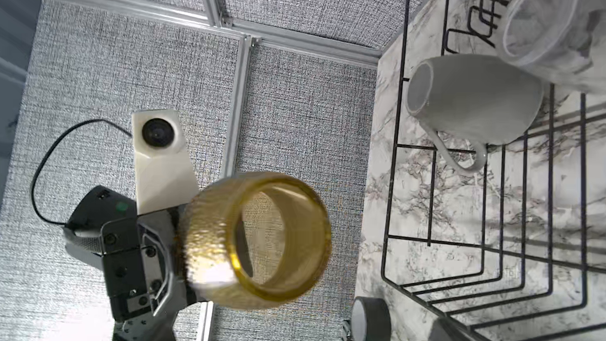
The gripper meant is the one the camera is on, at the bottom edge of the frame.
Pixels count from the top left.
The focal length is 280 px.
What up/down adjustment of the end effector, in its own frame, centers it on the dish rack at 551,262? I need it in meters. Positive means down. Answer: 0.093
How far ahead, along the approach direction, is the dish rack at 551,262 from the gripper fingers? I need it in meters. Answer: 0.140
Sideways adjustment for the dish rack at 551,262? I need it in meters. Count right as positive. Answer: 0.234
